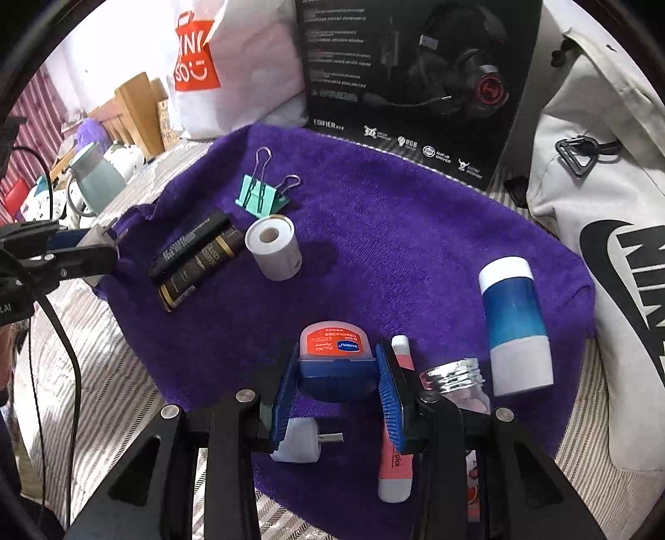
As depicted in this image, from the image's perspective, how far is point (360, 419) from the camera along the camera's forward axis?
4.63 inches

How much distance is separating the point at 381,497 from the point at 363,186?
0.670 ft

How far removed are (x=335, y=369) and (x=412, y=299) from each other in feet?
0.229

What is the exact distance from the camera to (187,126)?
25.1 cm

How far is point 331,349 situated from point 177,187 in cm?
18.8

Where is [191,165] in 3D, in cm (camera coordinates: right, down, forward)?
(-13.5, -10.8, 19.1)

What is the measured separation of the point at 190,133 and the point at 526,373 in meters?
0.418

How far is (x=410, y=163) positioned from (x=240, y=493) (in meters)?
0.198

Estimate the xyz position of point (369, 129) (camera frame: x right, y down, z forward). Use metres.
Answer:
(0.032, -0.154, 0.223)

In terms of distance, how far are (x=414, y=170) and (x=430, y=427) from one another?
0.162 metres

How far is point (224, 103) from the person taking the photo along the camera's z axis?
20.6 cm

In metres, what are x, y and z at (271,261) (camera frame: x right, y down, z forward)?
(-0.038, -0.012, 0.142)

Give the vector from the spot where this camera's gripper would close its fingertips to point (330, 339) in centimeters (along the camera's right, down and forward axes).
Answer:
(-0.4, -1.1, -1.6)

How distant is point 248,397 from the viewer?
7.4 cm

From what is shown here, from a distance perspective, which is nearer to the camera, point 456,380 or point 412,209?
point 456,380

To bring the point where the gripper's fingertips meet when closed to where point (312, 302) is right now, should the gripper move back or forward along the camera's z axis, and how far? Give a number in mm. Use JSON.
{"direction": "forward", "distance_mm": 23}

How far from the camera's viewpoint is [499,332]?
112 millimetres

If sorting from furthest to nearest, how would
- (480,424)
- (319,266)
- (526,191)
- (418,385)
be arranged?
(526,191) > (319,266) > (418,385) > (480,424)

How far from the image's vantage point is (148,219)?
0.165m

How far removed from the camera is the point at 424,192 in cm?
16.8

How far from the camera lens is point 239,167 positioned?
21.6 cm

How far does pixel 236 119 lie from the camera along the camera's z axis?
23.2cm

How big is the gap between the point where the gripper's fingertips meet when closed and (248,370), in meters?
0.053

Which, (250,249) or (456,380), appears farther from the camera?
(250,249)

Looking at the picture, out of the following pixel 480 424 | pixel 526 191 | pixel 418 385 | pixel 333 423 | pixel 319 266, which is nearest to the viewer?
pixel 480 424

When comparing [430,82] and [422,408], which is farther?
[430,82]

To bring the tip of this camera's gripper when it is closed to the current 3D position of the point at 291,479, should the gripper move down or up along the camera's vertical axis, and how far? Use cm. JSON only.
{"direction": "down", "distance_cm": 6.3}
